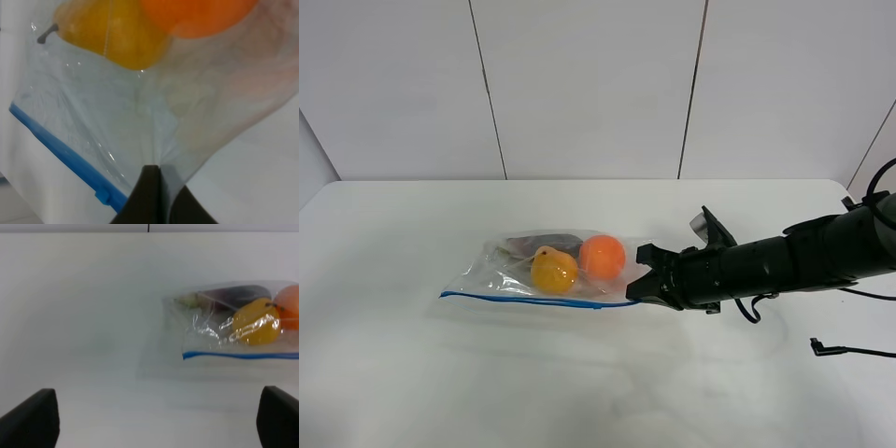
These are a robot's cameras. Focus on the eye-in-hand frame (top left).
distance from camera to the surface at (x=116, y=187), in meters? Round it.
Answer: About 0.28m.
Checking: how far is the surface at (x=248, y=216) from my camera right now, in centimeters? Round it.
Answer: I'd estimate 20cm.
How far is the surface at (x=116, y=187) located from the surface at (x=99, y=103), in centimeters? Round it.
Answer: Estimated: 9cm.
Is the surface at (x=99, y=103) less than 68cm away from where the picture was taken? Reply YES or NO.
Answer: YES
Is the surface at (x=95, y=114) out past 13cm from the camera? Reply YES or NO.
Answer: YES
